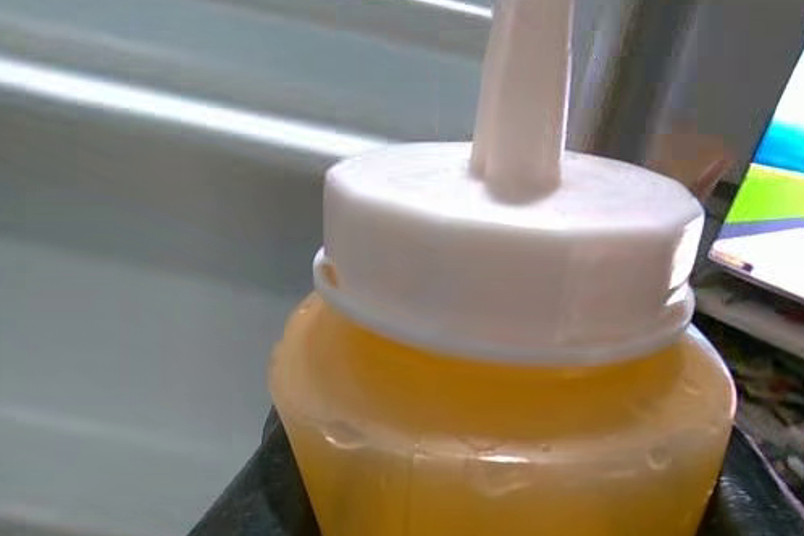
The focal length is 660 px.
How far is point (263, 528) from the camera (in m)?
0.060
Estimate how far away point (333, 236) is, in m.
0.063
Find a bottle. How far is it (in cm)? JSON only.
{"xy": [506, 402], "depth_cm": 5.7}
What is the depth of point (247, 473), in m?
0.067
